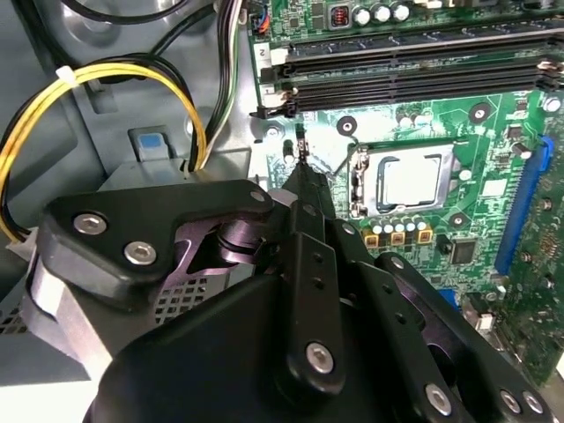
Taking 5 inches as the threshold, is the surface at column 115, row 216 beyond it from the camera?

No

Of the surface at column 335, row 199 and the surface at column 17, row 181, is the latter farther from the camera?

No

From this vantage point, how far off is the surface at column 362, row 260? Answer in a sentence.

It's about 4.4 inches away.

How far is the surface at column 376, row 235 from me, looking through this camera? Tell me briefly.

9.5 inches from the camera.

